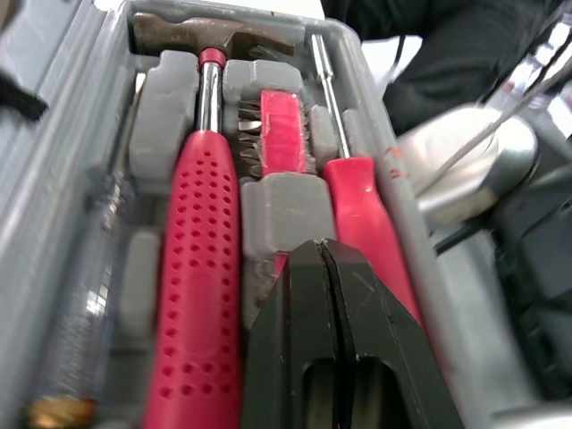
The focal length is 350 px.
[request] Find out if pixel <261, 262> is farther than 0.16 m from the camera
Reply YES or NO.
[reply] NO
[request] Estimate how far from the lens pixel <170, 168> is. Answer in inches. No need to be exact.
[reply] Estimated at 5 in.
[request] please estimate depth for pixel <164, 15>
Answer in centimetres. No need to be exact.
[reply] The camera is 16 cm from pixel <164, 15>.
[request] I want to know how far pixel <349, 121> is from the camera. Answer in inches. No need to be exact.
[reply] Approximately 6 in.
